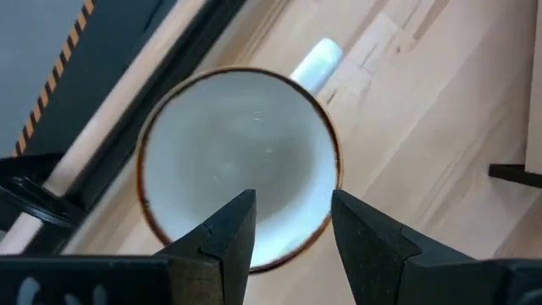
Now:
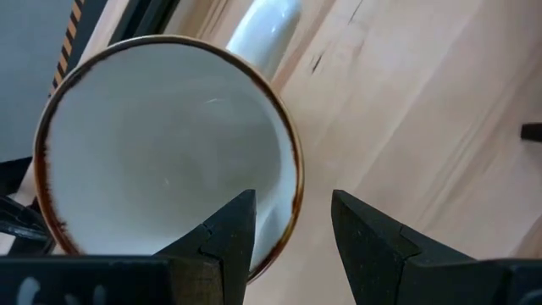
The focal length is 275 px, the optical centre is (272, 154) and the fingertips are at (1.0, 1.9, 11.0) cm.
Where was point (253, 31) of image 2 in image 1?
[311, 71]
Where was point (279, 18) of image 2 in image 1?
[330, 64]
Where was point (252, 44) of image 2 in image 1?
[309, 81]
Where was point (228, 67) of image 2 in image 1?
[296, 96]
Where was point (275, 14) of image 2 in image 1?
[328, 61]
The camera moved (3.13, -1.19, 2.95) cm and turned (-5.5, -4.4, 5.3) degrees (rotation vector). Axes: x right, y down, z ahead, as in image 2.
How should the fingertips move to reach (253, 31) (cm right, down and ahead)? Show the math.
Match in image 1: (311, 71)
Lens distortion: small
Without the rotation = (311, 71) rotated by (5.5, 4.4, -5.3) degrees = (325, 35)
Shift in x = 325 - 253 = 72 px
Pixels from centre = 325 - 272 = 53 px
Depth = (focal length * move right - pixels from centre * move ahead) / shift = (275 * 3.13 - 53 * 2.95) / 72 = (860.75 - 156.35) / 72 = 704.4 / 72 = 9.8 cm
Right of the camera = (x - centre x) * depth / focal length = (253 - 272) * 9.8 / 275 = -0.7 cm
Down from the camera = (y - centre y) * depth / focal length = (31 - 154) * 9.8 / 275 = -4.4 cm
From the fingertips = (right, down, depth) - fingertips = (-0.7, -4.4, 9.8) - (1.0, 1.9, 11.0) = (-1.7, -6.3, -1.2) cm
Between the fingers? no
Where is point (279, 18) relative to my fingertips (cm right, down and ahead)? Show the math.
Match in image 1: (330, 64)
Lens distortion: small
Without the rotation = (330, 64) rotated by (5.5, 4.4, -5.3) degrees = (345, 25)
Shift in x = 345 - 279 = 66 px
Pixels from centre = 345 - 272 = 73 px
Depth = (focal length * move right - pixels from centre * move ahead) / shift = (275 * 3.13 - 73 * 2.95) / 66 = (860.75 - 215.35) / 66 = 645.4 / 66 = 9.8 cm
Right of the camera = (x - centre x) * depth / focal length = (279 - 272) * 9.8 / 275 = 0.2 cm
Down from the camera = (y - centre y) * depth / focal length = (18 - 154) * 9.8 / 275 = -4.8 cm
From the fingertips = (right, down, depth) - fingertips = (0.2, -4.8, 9.8) - (1.0, 1.9, 11.0) = (-0.8, -6.7, -1.2) cm
Between the fingers? no
